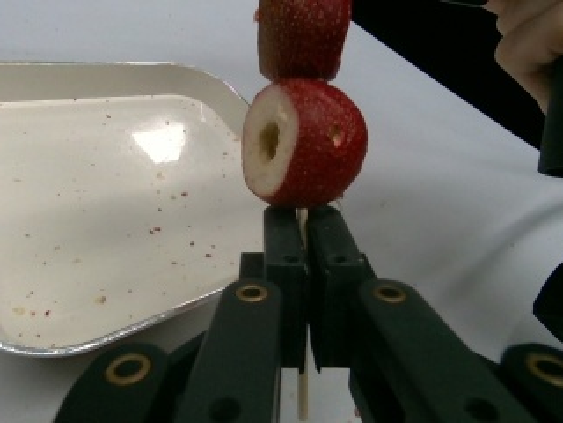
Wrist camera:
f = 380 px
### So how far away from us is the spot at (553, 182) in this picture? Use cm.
Roughly 35 cm from the viewpoint.

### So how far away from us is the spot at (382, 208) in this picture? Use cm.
Roughly 23 cm from the viewpoint.

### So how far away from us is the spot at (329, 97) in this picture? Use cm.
Roughly 8 cm from the viewpoint.

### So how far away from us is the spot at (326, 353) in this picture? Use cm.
Roughly 8 cm from the viewpoint.

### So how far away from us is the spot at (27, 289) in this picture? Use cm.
Roughly 12 cm from the viewpoint.

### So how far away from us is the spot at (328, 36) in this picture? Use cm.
Roughly 9 cm from the viewpoint.

